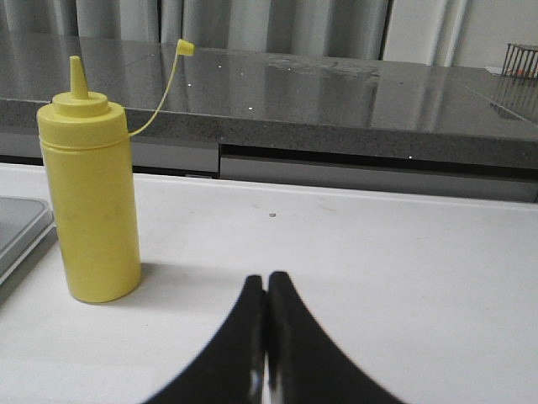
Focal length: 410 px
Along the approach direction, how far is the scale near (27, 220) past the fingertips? roughly 26.9 centimetres
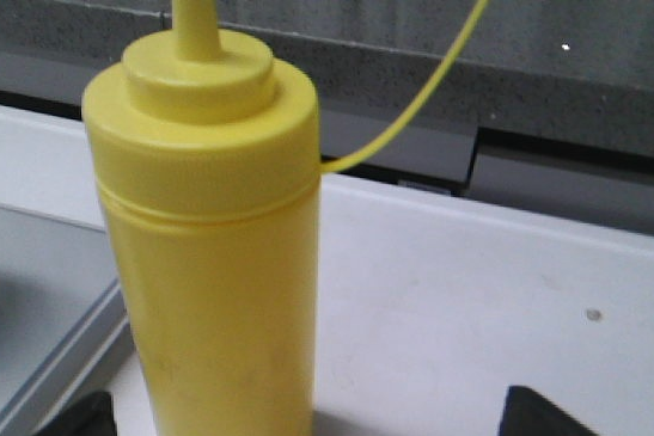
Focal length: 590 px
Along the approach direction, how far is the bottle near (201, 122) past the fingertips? roughly 4.3 centimetres
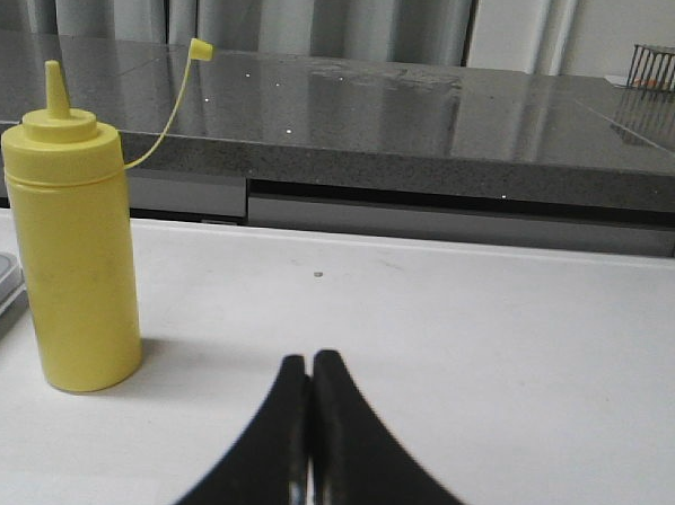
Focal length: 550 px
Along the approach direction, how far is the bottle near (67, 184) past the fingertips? roughly 18.8 centimetres
